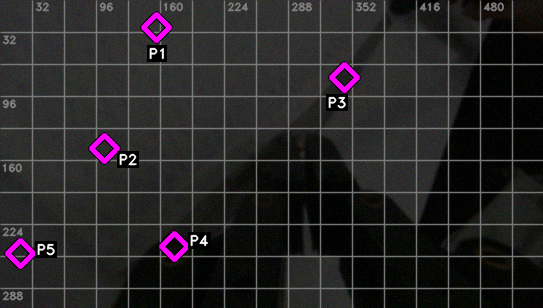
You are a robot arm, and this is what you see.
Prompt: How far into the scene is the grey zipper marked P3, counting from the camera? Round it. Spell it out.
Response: seven inches

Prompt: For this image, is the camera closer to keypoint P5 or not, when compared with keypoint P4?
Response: no

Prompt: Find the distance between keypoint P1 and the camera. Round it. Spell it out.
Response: five inches

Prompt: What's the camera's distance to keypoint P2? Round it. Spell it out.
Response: four inches

